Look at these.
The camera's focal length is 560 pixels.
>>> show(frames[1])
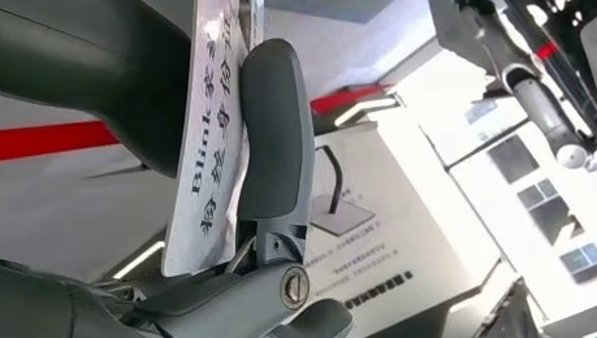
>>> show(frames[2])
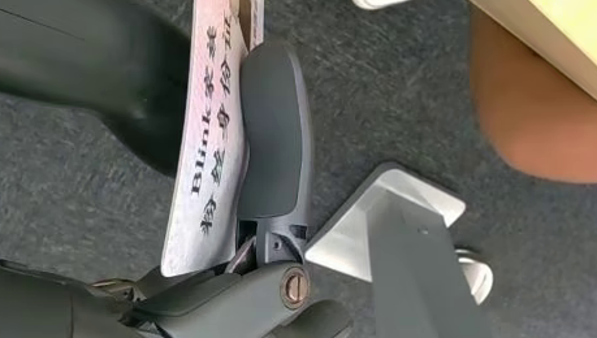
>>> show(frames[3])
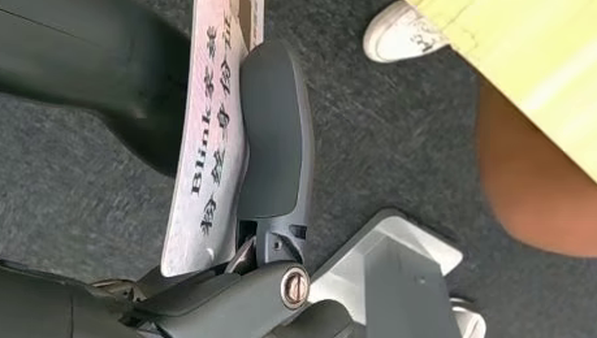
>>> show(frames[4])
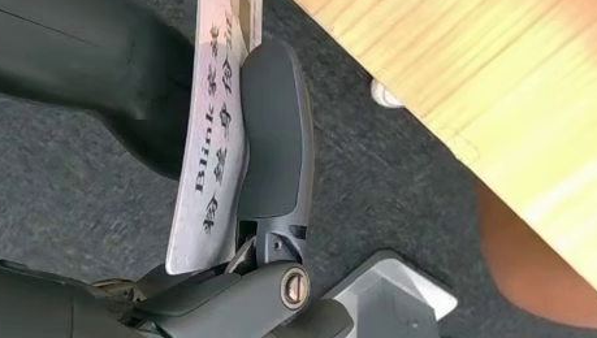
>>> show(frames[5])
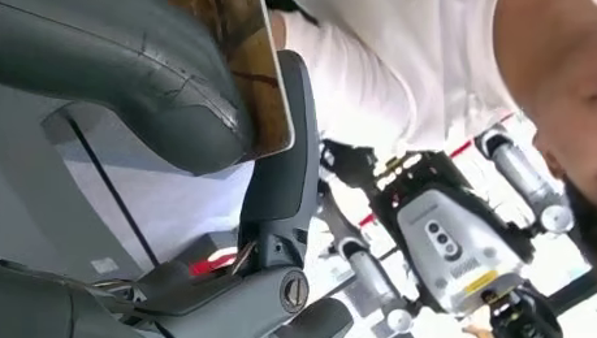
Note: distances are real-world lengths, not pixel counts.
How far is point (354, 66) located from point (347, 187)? about 4.7 feet
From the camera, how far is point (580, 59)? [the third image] about 0.8 feet
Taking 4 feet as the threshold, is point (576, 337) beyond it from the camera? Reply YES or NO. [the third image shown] YES
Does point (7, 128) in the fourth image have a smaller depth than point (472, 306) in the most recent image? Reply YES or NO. YES
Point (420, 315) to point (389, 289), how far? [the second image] about 0.3 feet
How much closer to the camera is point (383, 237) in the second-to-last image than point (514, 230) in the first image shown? 10.8 feet
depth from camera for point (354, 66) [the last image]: about 2.1 feet
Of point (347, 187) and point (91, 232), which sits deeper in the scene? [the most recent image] point (347, 187)
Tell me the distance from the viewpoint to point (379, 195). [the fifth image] about 6.6 feet
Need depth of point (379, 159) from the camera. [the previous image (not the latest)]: about 3.8 feet
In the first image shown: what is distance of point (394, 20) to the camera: about 14.4 feet
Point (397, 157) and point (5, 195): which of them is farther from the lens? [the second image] point (397, 157)
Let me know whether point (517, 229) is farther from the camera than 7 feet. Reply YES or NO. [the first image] YES
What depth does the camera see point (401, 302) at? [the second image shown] about 3.7 feet
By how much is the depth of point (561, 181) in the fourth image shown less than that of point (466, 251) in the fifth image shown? 5.0 feet
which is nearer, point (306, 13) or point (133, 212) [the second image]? point (306, 13)
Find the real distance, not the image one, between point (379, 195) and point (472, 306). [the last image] about 1.5 feet
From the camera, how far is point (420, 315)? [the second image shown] about 3.5 feet
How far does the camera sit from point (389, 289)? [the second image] about 3.8 feet
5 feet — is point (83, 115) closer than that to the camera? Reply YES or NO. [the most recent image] NO
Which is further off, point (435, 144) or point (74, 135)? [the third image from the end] point (435, 144)
